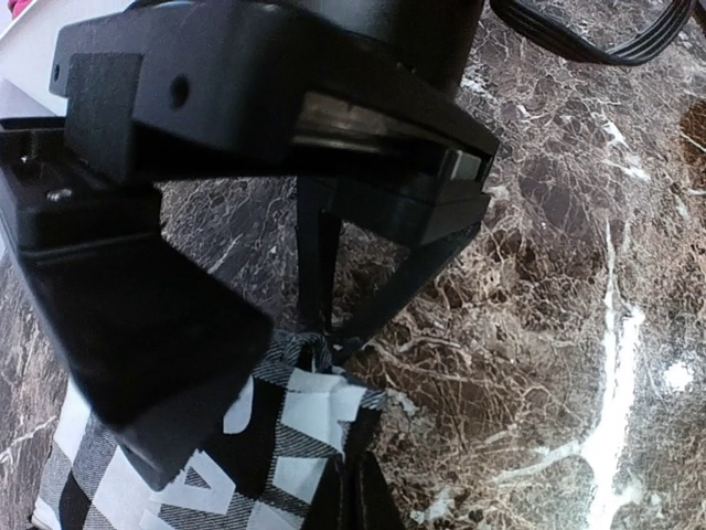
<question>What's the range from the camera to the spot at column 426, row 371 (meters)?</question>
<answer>0.150 meters</answer>
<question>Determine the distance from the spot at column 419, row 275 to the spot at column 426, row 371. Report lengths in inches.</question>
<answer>1.8 inches</answer>
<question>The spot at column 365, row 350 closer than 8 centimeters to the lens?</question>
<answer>Nope</answer>
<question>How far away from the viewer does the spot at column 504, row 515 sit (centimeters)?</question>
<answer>11.5 centimeters</answer>
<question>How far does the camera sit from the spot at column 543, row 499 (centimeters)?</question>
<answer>11.2 centimeters</answer>
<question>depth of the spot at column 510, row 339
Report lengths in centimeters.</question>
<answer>14.4 centimeters</answer>
